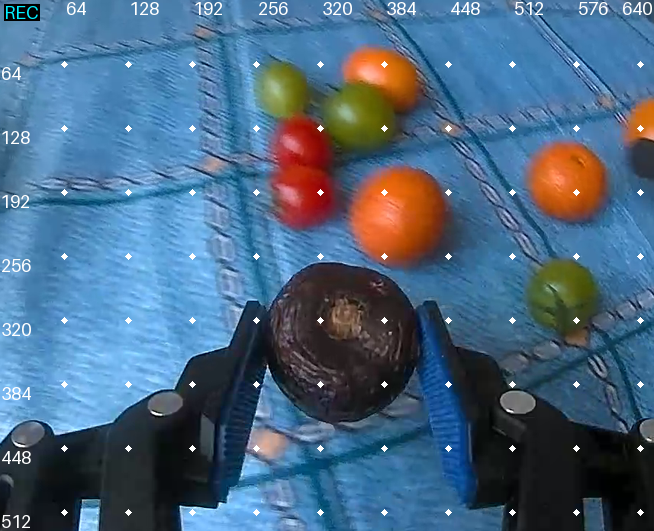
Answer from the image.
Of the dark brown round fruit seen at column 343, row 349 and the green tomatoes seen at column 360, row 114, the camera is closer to the dark brown round fruit.
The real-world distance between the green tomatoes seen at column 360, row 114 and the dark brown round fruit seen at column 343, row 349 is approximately 13.6 centimetres.
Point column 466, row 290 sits 18.3 centimetres from the camera.
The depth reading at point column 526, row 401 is 7.9 centimetres.
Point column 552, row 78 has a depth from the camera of 27.2 centimetres.
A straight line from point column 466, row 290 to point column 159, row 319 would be 11.9 centimetres long.
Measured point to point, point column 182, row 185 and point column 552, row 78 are 24.5 centimetres apart.
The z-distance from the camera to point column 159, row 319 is 16.8 centimetres.
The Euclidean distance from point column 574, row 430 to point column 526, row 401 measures 1.1 centimetres.
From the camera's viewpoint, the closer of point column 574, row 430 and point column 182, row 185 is point column 574, row 430.
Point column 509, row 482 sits 6.8 centimetres from the camera.
